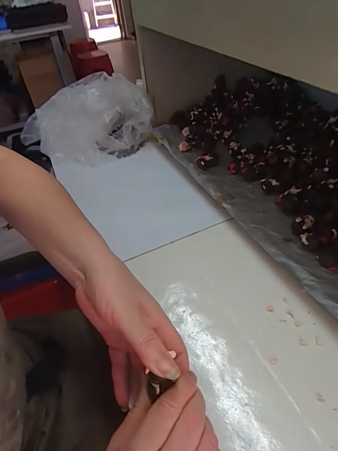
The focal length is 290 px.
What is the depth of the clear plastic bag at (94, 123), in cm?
62.8
